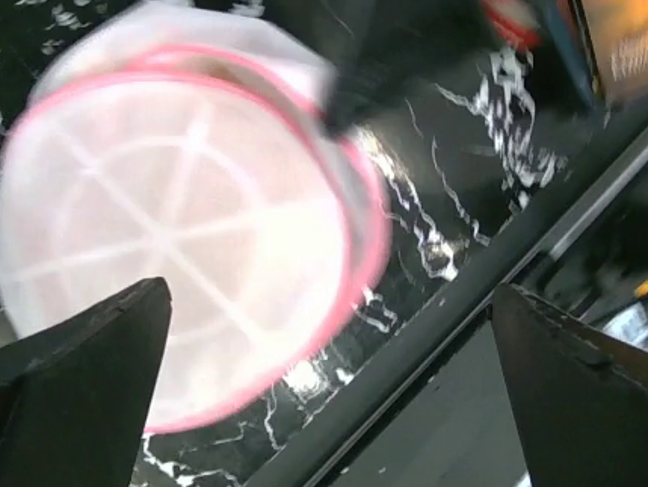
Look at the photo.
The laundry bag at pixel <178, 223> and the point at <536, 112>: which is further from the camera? the point at <536, 112>
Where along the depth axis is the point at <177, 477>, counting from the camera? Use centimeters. roughly 35.7 cm
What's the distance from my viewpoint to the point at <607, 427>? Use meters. roughly 0.088 m
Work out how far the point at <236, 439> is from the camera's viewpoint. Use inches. roughly 14.5 in
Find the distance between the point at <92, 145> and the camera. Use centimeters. roughly 26.4 cm
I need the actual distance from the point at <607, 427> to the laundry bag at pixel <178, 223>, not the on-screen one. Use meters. roughly 0.211 m
